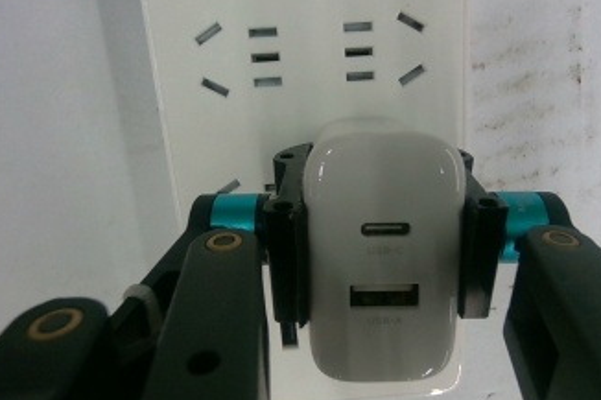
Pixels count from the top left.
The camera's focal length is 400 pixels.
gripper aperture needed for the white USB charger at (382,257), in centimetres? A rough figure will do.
~3 cm
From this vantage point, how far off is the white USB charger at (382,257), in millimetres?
~85 mm
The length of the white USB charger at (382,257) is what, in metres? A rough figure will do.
~0.06 m
